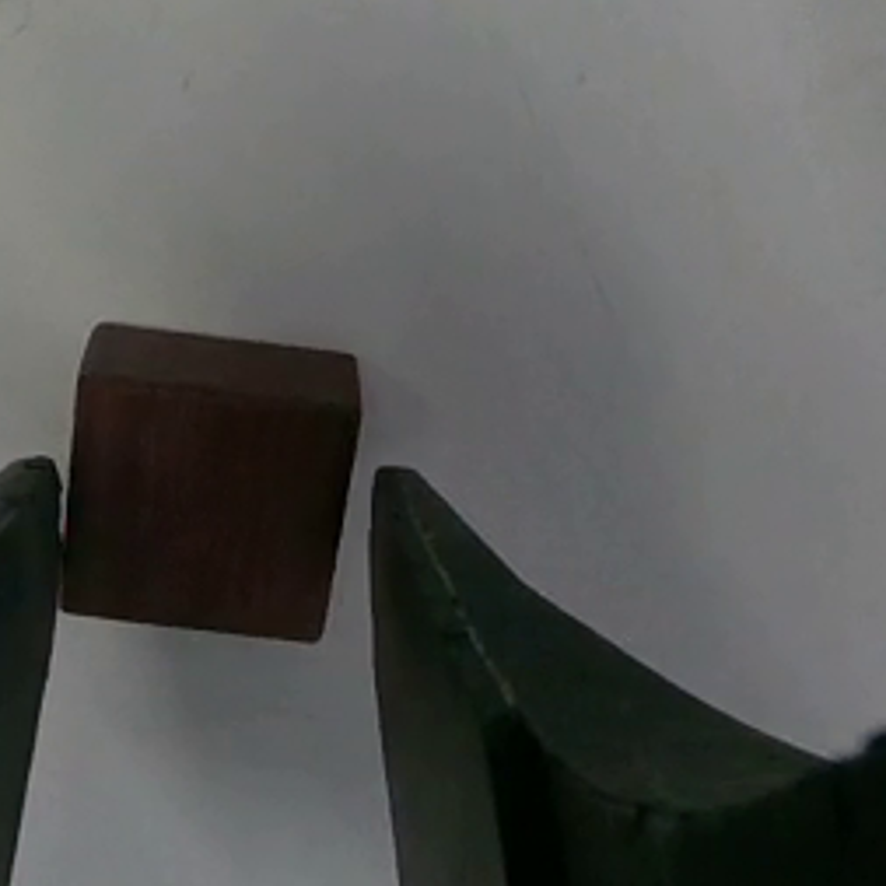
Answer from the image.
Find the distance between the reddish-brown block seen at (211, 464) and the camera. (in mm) roughly 142 millimeters
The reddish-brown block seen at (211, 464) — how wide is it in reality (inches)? roughly 1.1 inches
